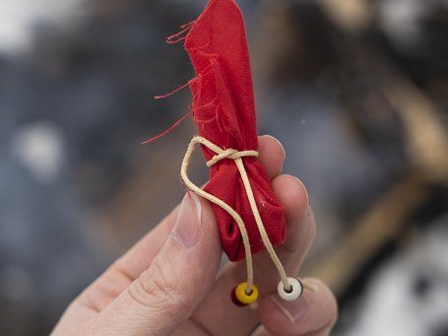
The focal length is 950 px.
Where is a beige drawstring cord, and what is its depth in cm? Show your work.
Location: (231, 212)
Opposite edges: (198, 135), (288, 293)
Size in the image = √((288 − 198)² + (293 − 135)²) = 182 px
Real size ≈ 6.7 cm
Distance = focal length × real size ÷ size in the image = 950 × 6.7 ÷ 182 = 35.0 cm
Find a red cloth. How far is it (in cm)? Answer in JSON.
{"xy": [230, 121], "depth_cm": 34.6}
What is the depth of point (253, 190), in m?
0.347
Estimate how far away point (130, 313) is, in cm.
34.1
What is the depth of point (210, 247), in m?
0.342
